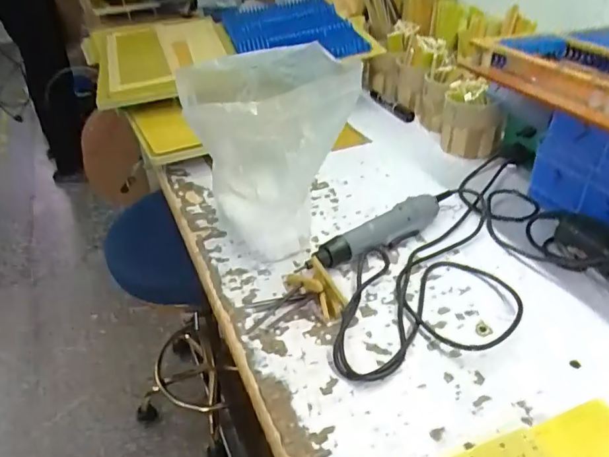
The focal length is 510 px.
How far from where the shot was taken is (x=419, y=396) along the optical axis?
0.47 metres

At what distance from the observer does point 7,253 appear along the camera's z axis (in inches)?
70.17

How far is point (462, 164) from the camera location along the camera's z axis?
0.80 m

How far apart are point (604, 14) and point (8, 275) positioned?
6.093 feet

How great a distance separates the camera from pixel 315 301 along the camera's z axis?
21.77 inches

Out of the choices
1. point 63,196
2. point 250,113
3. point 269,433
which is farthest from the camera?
point 63,196

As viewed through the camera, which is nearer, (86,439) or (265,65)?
(265,65)

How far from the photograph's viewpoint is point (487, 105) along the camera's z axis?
31.06 inches

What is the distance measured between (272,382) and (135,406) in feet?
3.06

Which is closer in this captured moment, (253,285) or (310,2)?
(253,285)

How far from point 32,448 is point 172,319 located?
0.48 m

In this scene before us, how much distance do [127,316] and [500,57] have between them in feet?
4.34

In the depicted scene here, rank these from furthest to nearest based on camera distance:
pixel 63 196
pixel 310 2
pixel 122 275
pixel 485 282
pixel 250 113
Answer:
pixel 63 196, pixel 310 2, pixel 122 275, pixel 485 282, pixel 250 113

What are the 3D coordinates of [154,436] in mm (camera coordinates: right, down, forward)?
(-372, 516, 1264)

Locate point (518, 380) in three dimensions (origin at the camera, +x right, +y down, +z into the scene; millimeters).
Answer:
(201, 143, 478)

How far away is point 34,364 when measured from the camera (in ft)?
4.82

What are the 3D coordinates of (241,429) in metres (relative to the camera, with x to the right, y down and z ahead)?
(-0.147, 0.468, 1.183)

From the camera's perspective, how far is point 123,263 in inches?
39.91

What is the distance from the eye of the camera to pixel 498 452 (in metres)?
0.41

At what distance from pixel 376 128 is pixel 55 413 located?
1080 millimetres

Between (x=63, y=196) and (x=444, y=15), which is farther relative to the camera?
(x=63, y=196)

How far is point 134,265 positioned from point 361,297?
577 mm

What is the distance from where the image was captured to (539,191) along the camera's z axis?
2.306ft
